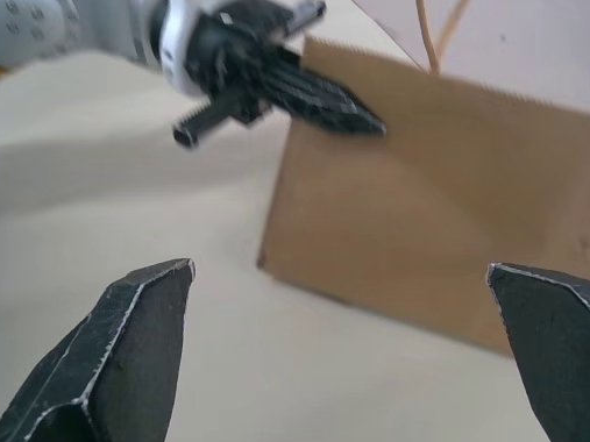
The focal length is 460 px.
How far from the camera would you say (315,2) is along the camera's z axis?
269mm

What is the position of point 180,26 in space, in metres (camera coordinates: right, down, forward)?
(-0.056, -0.097, 0.229)

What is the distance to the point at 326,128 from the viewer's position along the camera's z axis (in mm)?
231

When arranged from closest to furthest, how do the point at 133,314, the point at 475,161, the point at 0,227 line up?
the point at 133,314 → the point at 475,161 → the point at 0,227

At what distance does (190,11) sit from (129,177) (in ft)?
0.495

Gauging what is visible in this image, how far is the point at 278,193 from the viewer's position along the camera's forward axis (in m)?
0.263

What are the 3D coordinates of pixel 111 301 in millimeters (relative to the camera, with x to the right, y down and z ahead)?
(-29, 13, 73)

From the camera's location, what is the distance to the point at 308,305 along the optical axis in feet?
0.933

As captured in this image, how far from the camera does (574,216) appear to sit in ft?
0.697

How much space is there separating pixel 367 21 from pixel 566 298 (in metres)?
0.465

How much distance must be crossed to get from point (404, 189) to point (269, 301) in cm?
11.0

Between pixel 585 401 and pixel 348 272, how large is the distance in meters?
0.202

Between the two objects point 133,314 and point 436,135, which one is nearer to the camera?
point 133,314

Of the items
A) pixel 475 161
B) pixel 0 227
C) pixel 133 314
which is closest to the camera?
pixel 133 314

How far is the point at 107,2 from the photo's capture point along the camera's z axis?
24.8 centimetres

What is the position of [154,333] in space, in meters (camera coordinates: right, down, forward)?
(-0.023, 0.018, 0.075)

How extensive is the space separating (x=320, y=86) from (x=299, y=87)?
0.010 metres

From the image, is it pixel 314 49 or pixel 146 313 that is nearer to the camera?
pixel 146 313

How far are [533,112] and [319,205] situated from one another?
115mm

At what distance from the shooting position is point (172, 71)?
0.240 m

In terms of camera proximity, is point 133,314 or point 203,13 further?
point 203,13

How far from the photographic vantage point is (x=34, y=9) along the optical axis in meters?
0.245

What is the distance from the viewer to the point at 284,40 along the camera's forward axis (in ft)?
0.815
